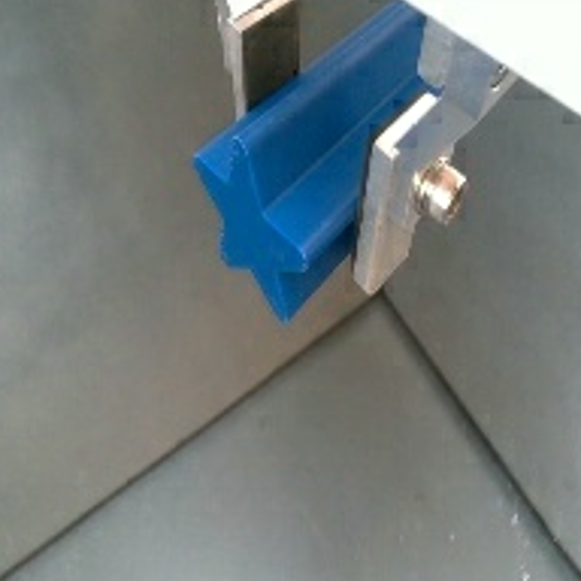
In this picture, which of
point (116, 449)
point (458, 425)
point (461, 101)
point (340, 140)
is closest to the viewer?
point (461, 101)

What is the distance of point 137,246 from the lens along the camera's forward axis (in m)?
0.261

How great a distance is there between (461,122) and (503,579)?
0.219 metres

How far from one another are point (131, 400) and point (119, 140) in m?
0.109

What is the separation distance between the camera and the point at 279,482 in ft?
0.918

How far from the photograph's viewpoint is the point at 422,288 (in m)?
0.312

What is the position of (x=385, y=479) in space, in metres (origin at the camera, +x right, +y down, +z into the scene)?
(0.056, 0.084, 0.279)

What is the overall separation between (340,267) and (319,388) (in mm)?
61

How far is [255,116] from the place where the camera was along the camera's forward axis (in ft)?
0.418

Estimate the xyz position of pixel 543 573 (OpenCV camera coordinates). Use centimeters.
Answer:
(13.7, 11.5, 25.4)

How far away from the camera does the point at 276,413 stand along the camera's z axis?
0.982ft

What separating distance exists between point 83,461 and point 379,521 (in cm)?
16.9

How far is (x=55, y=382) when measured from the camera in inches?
9.93

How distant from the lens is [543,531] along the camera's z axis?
26.4 cm

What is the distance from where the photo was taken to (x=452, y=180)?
0.349 feet

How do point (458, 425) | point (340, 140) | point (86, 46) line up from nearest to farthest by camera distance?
point (340, 140)
point (86, 46)
point (458, 425)

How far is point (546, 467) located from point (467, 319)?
0.075 m

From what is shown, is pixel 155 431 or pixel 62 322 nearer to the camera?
pixel 62 322

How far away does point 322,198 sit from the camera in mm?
126

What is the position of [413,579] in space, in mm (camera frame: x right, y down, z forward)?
(66, 117, 254)

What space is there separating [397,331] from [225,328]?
0.391 feet

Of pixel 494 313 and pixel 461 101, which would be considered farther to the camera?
pixel 494 313

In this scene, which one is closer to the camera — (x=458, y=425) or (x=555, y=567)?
(x=555, y=567)
